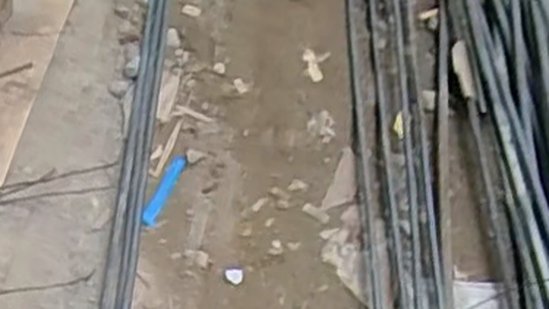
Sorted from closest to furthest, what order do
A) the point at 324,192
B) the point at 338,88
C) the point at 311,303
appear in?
the point at 311,303
the point at 324,192
the point at 338,88

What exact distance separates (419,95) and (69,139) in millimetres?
404

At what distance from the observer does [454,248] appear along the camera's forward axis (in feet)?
2.78

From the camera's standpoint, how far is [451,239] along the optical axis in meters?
0.85

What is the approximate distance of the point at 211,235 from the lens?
0.82 m

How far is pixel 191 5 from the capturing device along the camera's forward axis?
107.5cm

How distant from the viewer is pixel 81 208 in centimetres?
81.1

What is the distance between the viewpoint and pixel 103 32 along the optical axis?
1.00 meters

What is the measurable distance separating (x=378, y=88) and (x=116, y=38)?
0.32 m

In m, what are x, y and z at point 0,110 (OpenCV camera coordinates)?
(-0.277, -0.045, 0.820)

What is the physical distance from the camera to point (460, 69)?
966mm

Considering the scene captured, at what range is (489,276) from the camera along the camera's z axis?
82.4cm

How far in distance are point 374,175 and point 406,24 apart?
0.808 feet

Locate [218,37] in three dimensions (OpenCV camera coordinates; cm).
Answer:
(-6.9, -14.3, 102.9)

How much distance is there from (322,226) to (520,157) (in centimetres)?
20.9

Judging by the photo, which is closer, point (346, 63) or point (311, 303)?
point (311, 303)

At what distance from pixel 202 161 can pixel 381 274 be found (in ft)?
0.72

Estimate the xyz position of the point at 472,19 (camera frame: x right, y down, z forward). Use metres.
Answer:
(0.228, -0.157, 1.026)

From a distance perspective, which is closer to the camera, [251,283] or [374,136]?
[251,283]

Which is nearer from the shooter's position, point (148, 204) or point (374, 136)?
point (148, 204)

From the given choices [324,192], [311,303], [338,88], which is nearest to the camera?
[311,303]

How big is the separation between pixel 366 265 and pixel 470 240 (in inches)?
4.35

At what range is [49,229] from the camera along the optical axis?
777 millimetres
